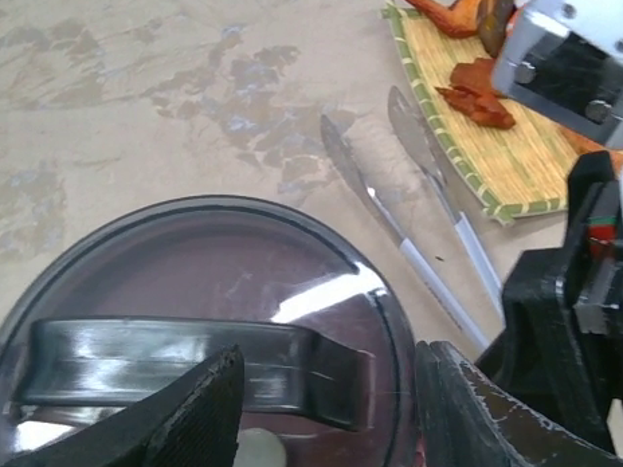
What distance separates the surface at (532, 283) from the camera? Roughly 140 millimetres
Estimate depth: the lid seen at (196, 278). Roughly 202 millimetres
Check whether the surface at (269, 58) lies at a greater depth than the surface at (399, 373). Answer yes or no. Yes
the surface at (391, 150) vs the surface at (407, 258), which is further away The surface at (391, 150)
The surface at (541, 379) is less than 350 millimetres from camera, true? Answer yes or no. Yes
